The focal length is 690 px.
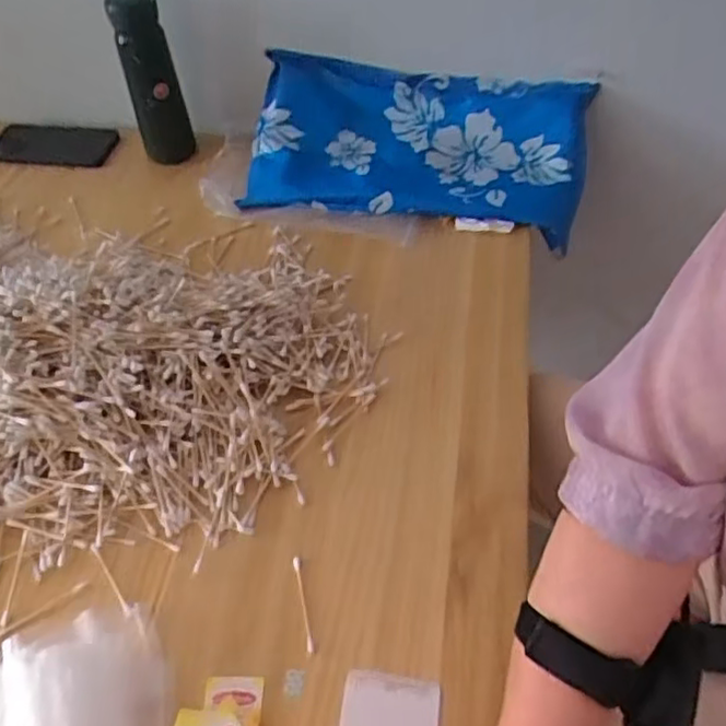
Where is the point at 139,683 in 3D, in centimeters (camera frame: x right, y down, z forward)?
(-14.2, 20.4, 44.2)

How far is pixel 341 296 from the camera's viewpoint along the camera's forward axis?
0.631 metres

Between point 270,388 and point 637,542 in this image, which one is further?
point 270,388

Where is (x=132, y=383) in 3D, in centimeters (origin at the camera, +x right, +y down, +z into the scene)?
(-18.1, 1.6, 54.6)

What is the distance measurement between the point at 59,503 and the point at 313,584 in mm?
199

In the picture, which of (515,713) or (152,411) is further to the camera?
(152,411)

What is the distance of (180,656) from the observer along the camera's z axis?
1.513 ft

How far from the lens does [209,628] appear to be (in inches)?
18.66

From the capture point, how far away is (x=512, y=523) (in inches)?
20.53

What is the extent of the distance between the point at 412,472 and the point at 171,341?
0.221 meters

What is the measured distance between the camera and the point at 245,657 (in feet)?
1.525

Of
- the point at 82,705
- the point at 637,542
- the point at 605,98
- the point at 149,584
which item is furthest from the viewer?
the point at 605,98

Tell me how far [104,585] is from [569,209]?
51.9 cm

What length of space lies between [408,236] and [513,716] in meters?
0.418

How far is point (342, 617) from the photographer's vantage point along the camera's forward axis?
1.587 feet

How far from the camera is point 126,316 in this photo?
22.39 inches

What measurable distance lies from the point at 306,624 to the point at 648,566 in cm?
23.7

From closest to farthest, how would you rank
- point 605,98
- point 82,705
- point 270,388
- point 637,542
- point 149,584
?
point 637,542 → point 82,705 → point 149,584 → point 270,388 → point 605,98

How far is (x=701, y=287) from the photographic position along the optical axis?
299mm

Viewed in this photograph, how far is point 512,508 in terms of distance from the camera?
533 millimetres

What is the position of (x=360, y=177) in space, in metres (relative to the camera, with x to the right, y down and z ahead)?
(-0.003, -0.177, 0.663)

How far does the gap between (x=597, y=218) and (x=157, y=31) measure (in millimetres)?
450
